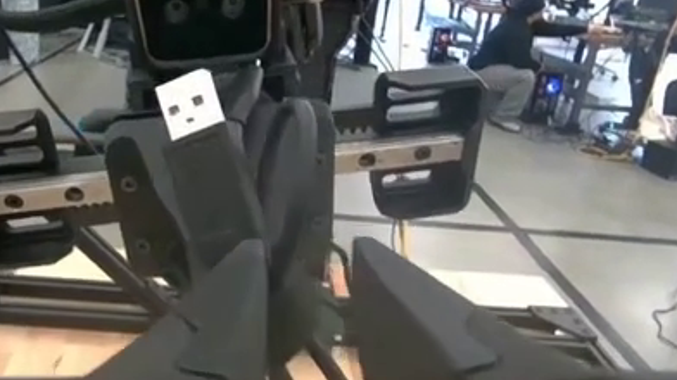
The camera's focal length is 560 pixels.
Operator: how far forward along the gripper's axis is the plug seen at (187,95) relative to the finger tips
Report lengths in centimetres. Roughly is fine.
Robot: 6 cm
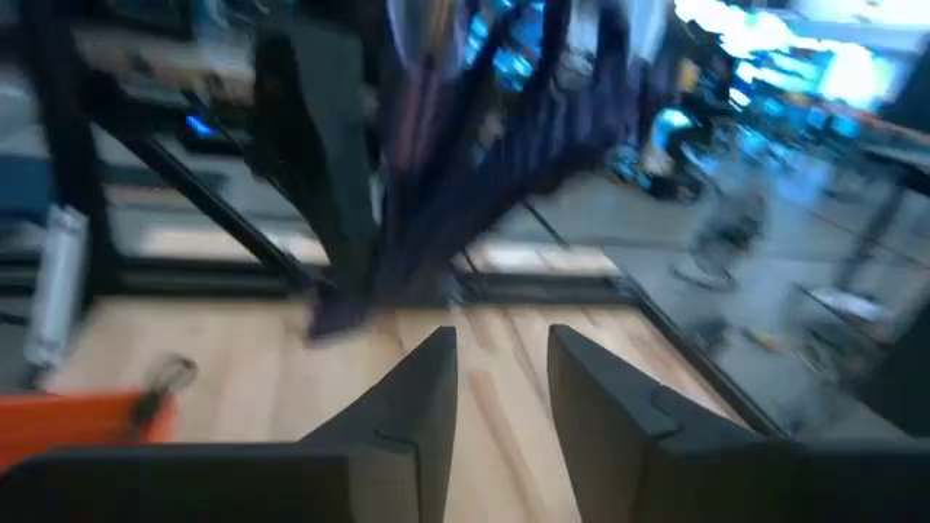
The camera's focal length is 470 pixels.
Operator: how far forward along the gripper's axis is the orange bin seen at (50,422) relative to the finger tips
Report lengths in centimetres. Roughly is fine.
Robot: 17 cm
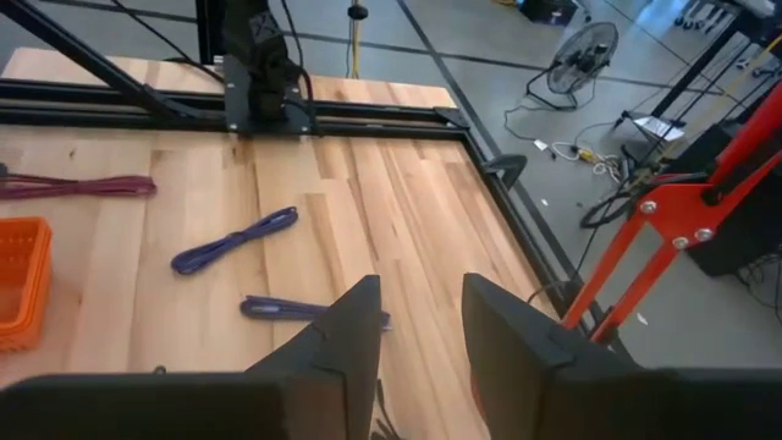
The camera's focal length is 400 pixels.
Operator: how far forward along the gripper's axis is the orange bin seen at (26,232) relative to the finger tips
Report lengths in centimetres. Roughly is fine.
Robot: 25 cm
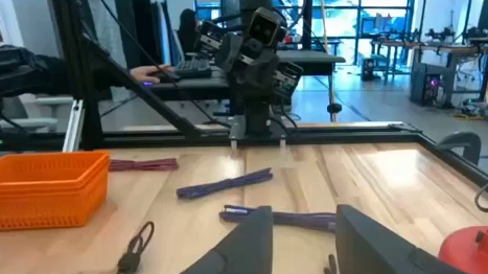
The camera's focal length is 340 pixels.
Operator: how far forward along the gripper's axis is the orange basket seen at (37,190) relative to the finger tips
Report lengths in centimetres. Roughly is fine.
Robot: 28 cm
